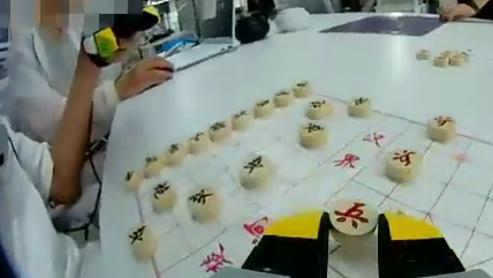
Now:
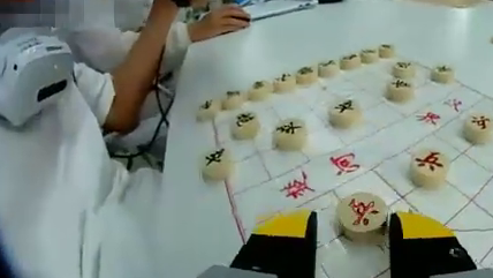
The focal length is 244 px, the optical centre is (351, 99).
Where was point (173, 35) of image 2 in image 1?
[101, 95]
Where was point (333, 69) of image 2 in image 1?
[246, 120]
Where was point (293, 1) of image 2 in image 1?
[215, 45]
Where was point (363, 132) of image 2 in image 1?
[278, 189]
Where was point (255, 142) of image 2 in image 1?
[173, 214]
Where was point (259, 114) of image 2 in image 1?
[175, 182]
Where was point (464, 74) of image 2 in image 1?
[384, 102]
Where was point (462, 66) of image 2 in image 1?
[382, 93]
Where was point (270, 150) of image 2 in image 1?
[188, 222]
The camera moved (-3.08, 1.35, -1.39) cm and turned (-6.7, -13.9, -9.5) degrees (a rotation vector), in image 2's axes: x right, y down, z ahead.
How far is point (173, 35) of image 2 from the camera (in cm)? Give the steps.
Same point in image 1: (101, 95)
Lens distortion: too large to triangulate
Depth ≈ 47.1 cm
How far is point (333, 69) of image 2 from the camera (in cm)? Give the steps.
Same point in image 1: (246, 120)
Lens distortion: too large to triangulate
Depth ≈ 28.6 cm
